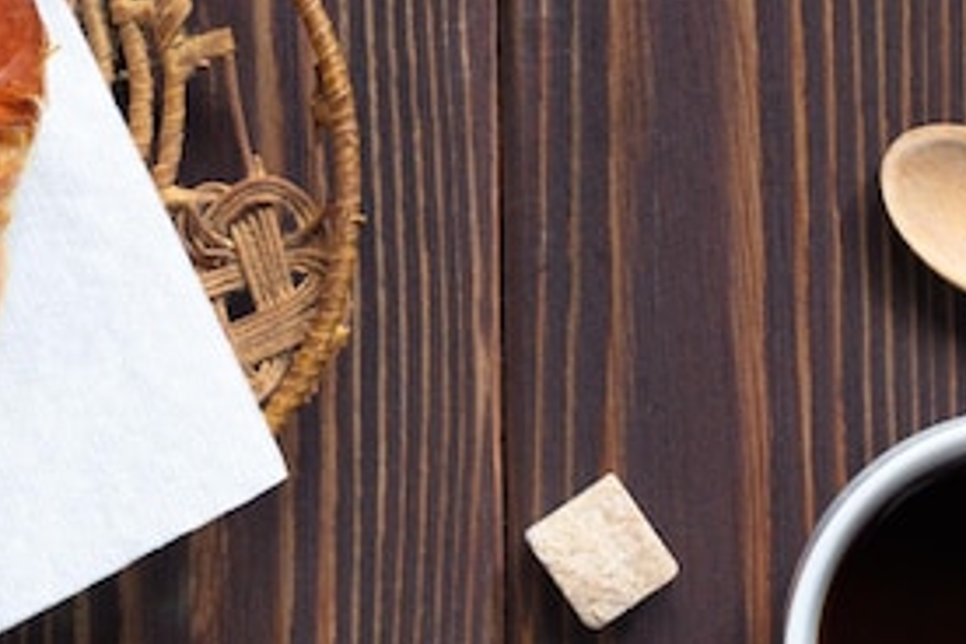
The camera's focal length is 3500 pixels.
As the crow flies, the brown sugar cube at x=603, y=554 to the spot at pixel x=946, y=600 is six centimetres.
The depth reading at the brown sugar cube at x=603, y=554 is fifty-nine centimetres.
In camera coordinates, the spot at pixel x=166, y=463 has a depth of fifty-seven centimetres.
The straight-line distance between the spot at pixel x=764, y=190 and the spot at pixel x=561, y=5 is five centimetres.
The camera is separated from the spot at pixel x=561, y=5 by fifty-nine centimetres.
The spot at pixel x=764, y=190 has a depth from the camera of fifty-nine centimetres.
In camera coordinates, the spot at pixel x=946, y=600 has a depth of fifty-six centimetres.
